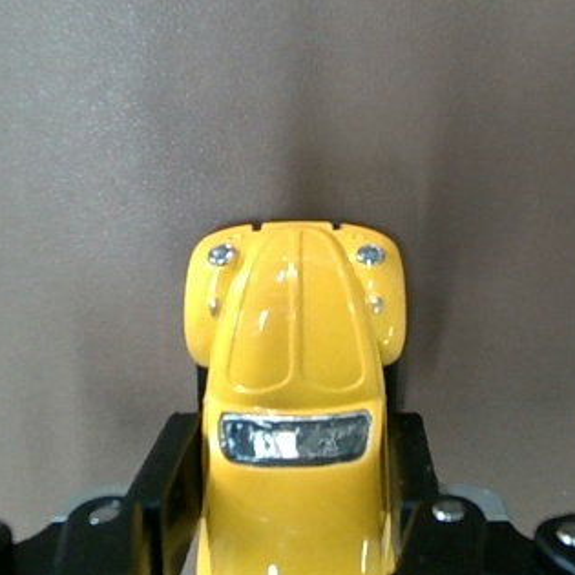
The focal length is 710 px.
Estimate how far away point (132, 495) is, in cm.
12.4
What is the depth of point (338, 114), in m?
0.159
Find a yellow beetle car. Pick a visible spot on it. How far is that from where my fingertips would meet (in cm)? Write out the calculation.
Where the fingertips would meet: at (293, 450), depth: about 16.4 cm
Yellow beetle car: at (292, 302), depth: about 14.0 cm
Forward = object depth - fingertip depth = 14.0 - 16.4 = -2.4 cm
Right of the fingertips: about 0.1 cm
Down from the fingertips: about -3.9 cm
Straight-line distance = sqrt(forward^2 + right^2 + down^2) = sqrt((-2.4)^2 + 0.1^2 + (-3.9)^2) = 4.6 cm
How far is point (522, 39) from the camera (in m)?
0.159
